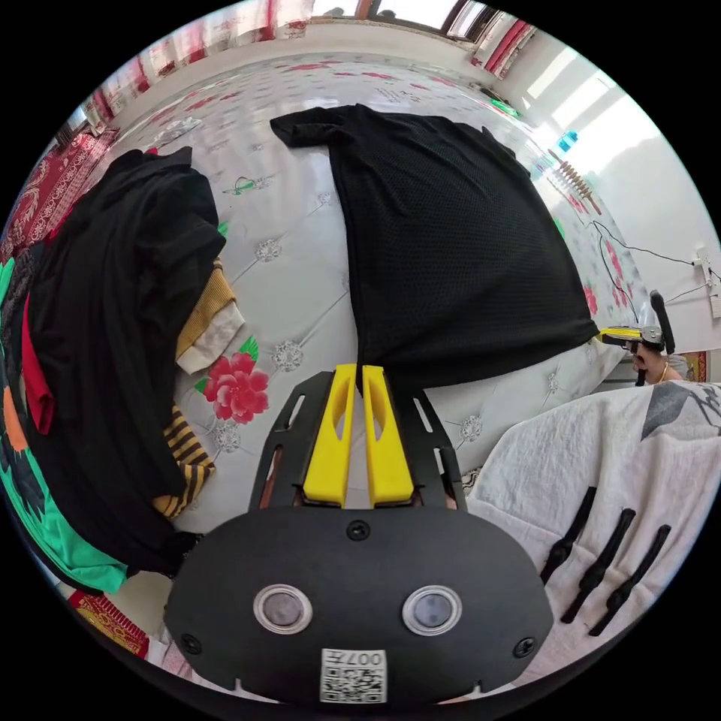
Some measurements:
closest to cam between the point at [282, 369] and the point at [438, 251]?
the point at [282, 369]

Is the point at [269, 218] more distant from the camera than 0.4 m? Answer yes or no.
no

Need depth of the point at [318, 219] from the camera. Roughly is fine.
~0.26 m

closest to cam between the point at [433, 195] and the point at [247, 355]?
the point at [247, 355]

i need the depth for the point at [511, 330]
Roughly is fine.
~0.29 m

